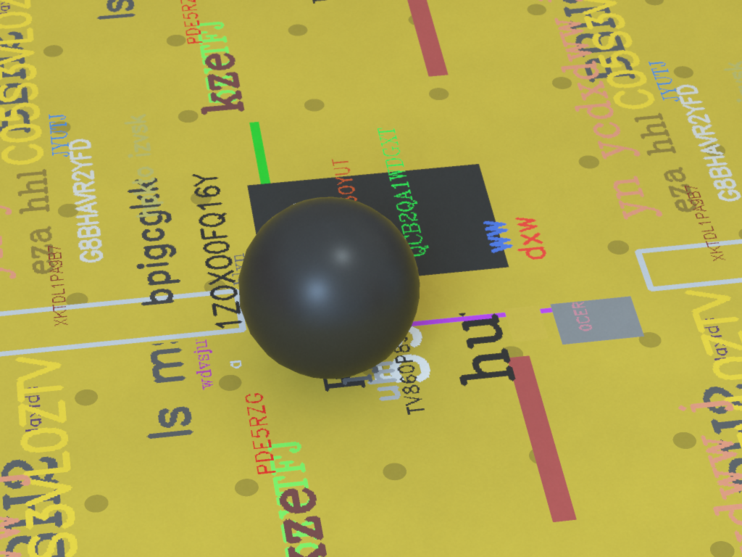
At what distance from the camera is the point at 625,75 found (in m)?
0.674

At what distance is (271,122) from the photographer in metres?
0.658

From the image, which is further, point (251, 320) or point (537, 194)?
point (537, 194)

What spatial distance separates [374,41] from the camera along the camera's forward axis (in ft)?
2.248

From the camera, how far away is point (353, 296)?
1.829ft

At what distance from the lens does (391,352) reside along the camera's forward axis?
574 millimetres

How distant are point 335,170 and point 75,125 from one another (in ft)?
0.237

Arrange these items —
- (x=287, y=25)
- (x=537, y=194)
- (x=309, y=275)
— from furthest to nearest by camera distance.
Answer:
1. (x=287, y=25)
2. (x=537, y=194)
3. (x=309, y=275)

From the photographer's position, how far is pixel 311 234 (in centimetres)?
56.1

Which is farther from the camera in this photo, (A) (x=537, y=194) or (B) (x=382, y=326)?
(A) (x=537, y=194)

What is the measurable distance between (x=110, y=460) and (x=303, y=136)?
126mm

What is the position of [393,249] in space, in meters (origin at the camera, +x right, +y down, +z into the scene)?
(0.005, -0.007, 0.566)

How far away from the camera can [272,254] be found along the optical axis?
56.3 cm

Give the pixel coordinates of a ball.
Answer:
[329,288]

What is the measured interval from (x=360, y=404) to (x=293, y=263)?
4.2 cm

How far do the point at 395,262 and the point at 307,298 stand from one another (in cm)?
2.3

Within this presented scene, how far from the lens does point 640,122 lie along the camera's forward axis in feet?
2.163

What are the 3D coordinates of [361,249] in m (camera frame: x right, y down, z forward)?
(-0.002, -0.007, 0.560)
